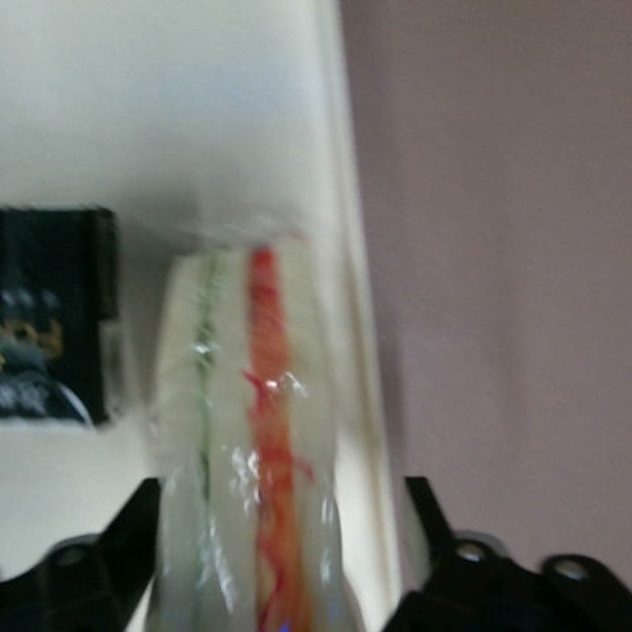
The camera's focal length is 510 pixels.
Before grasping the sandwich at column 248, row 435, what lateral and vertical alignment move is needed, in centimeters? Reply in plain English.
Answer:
Needs 0.9 centimetres to the left and 2.7 centimetres up to point at the sandwich at column 248, row 435.
